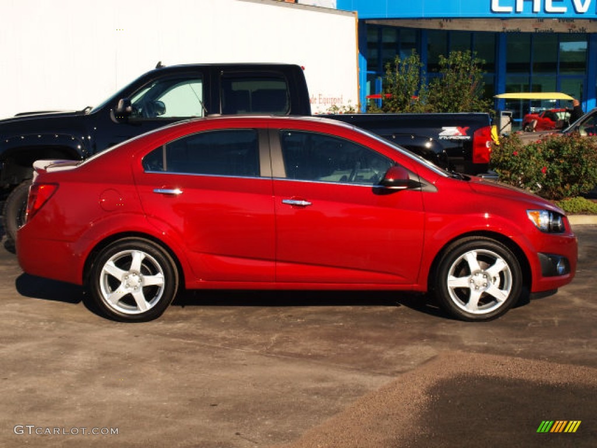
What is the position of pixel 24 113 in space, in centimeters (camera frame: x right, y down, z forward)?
(-378, -153, 1230)

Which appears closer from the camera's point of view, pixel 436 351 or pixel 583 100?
pixel 436 351

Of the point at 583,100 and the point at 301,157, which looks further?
the point at 583,100

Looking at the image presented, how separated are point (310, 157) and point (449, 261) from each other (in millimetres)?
1369

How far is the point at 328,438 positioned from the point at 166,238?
2.74 m

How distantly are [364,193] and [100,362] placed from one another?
7.86 ft

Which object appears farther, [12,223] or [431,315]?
[12,223]

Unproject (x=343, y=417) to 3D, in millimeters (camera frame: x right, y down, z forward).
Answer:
(253, 1084, 4992)

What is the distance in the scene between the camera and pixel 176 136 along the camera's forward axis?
282 inches

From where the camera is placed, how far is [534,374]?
5703mm

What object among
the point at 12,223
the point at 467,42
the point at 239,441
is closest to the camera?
the point at 239,441

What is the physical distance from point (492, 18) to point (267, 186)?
3172 cm

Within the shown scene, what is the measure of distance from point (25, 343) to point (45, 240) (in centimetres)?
98

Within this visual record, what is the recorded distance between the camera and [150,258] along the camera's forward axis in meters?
6.95

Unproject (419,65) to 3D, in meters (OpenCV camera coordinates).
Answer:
(2.50, -3.27, 18.38)

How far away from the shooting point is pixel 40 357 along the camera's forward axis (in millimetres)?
6117

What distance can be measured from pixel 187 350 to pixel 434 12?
30.6m

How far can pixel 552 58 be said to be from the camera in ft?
131

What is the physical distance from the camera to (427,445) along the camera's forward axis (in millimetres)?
4582

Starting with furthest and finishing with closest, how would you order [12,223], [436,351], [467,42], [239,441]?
[467,42] > [12,223] > [436,351] > [239,441]

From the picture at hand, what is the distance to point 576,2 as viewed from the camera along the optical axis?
34594 millimetres

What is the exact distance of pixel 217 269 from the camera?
704cm

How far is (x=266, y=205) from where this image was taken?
6.93 m
